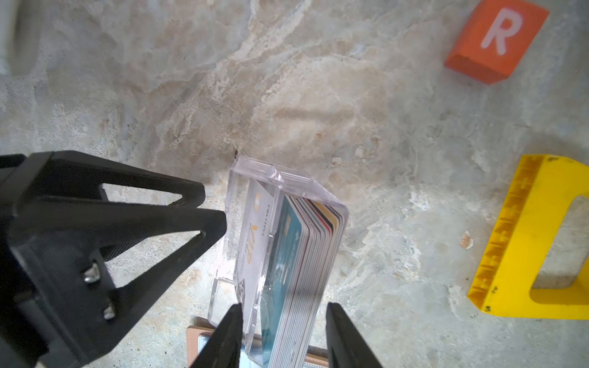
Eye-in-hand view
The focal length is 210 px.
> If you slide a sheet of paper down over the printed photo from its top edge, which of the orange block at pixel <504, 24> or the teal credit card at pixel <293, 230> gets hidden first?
the orange block
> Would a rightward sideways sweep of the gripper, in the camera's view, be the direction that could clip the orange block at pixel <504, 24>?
yes
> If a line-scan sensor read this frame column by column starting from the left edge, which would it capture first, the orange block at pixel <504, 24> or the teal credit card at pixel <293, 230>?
the teal credit card
